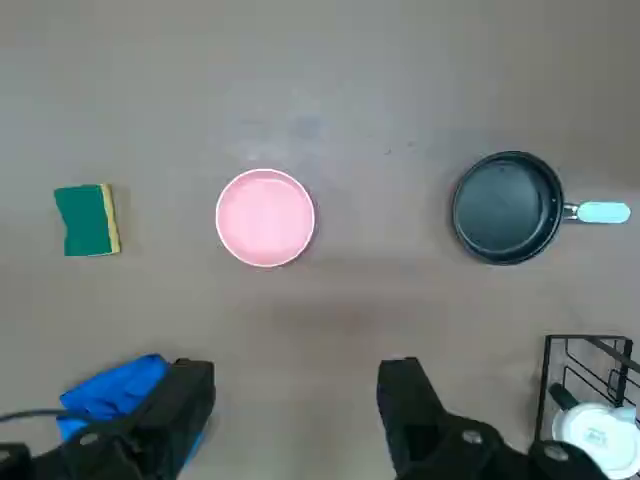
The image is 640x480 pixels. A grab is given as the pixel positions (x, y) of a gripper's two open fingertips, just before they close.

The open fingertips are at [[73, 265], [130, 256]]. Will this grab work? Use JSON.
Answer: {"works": false, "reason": "slips"}

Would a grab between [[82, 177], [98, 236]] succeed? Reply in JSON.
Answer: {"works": false, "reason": "finger_hits_object"}

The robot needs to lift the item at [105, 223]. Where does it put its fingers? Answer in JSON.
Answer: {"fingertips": [[64, 231], [123, 225]]}

